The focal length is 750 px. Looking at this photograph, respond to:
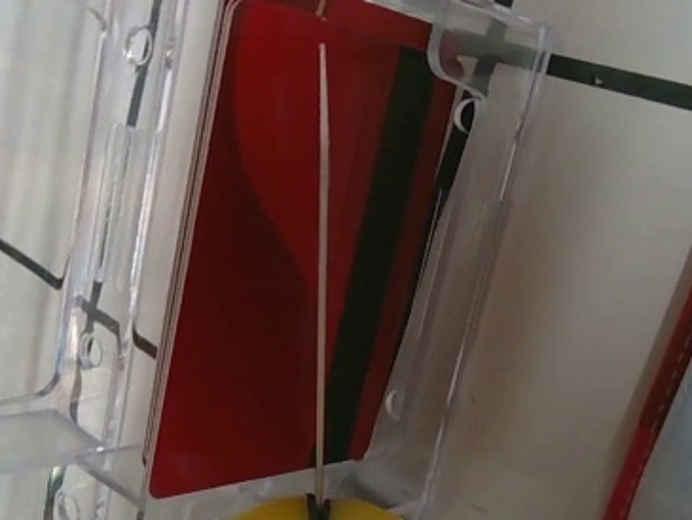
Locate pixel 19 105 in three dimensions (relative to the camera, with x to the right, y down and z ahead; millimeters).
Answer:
(-109, -52, 246)

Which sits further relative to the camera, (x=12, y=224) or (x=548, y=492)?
(x=12, y=224)

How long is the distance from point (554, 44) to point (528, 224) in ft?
0.110

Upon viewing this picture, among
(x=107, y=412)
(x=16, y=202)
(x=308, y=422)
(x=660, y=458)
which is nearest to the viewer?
(x=660, y=458)

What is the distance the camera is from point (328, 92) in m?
0.127

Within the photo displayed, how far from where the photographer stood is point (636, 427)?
13.4 cm

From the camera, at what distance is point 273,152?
0.404ft

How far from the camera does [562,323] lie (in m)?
0.141

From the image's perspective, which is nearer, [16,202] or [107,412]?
[107,412]

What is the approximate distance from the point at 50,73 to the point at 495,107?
15.4 cm

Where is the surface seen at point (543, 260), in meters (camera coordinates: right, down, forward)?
(0.037, 0.000, 0.143)

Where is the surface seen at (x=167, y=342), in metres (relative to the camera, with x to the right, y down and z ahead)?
(-0.029, 0.014, 0.122)

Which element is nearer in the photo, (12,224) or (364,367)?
(364,367)

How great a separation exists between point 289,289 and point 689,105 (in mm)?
74

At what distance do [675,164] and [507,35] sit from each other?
0.040 metres

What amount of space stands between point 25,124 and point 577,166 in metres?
0.184

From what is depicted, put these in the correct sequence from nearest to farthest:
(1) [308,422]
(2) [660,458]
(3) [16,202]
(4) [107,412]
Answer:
(2) [660,458]
(1) [308,422]
(4) [107,412]
(3) [16,202]

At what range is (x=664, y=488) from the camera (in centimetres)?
12.4

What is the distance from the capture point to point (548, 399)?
0.469 feet

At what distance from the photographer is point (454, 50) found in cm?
14.6

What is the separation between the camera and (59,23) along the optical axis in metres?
0.230

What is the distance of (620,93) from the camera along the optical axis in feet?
0.438

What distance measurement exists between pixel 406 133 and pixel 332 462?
0.069m
